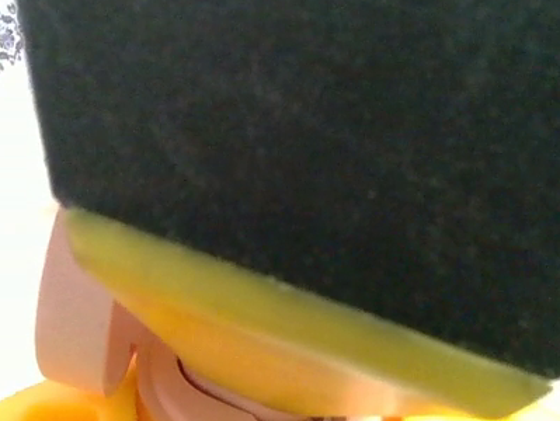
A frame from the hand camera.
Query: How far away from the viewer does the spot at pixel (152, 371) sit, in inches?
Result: approximately 2.9 in
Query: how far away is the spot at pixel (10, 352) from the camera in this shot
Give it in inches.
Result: approximately 14.1 in
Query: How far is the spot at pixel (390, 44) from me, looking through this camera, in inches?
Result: approximately 1.3 in
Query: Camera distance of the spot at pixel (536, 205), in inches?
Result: approximately 1.4 in
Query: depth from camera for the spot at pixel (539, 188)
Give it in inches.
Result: approximately 1.4 in
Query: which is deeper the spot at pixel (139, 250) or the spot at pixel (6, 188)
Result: the spot at pixel (6, 188)
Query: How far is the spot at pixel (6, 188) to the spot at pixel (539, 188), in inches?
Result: approximately 22.3 in
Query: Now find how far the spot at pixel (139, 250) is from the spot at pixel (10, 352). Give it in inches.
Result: approximately 14.4 in
